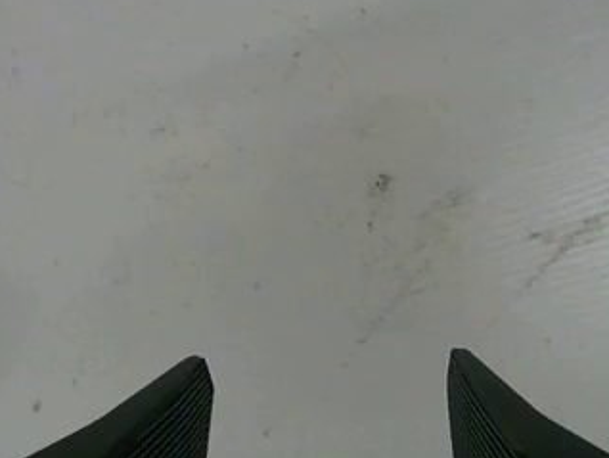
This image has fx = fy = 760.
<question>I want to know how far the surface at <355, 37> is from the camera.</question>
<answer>33.9 centimetres</answer>
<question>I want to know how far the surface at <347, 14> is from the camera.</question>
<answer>34.2 centimetres</answer>
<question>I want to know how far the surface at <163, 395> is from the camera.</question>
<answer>12.2 centimetres</answer>
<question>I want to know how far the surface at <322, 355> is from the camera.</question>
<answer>31.6 centimetres</answer>
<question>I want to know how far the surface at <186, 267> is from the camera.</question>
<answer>35.0 centimetres</answer>
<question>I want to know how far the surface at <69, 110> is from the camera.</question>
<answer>39.4 centimetres</answer>
